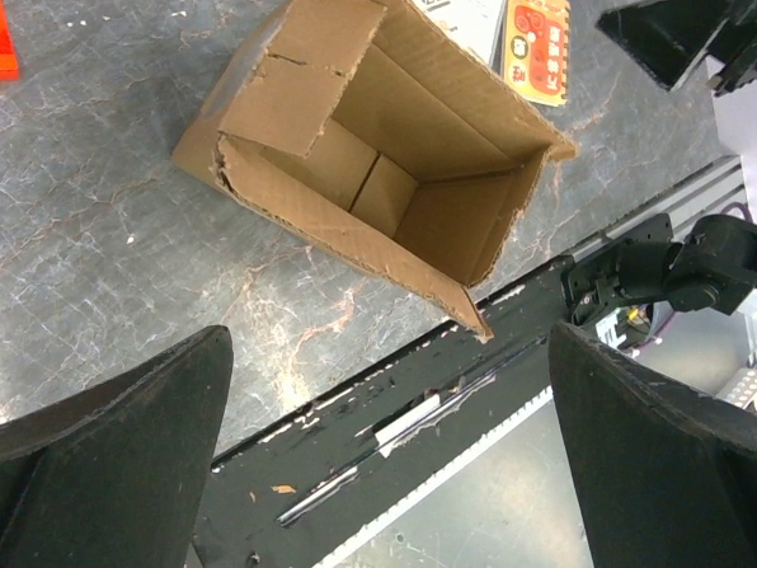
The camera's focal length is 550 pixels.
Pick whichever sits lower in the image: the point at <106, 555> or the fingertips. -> the point at <106, 555>
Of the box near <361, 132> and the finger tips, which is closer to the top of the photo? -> the box near <361, 132>
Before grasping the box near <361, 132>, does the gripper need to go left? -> yep
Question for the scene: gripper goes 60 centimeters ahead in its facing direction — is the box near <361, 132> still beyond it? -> nope
